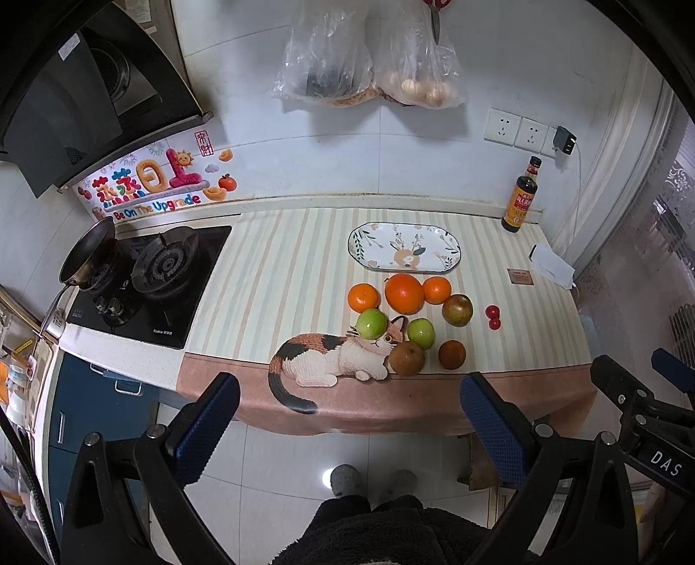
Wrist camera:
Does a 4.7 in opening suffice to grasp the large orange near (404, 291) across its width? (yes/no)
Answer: yes
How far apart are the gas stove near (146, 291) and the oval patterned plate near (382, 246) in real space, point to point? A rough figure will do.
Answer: about 26 in
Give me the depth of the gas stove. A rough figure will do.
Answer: about 23 in
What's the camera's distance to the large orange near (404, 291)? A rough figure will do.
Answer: about 20 in
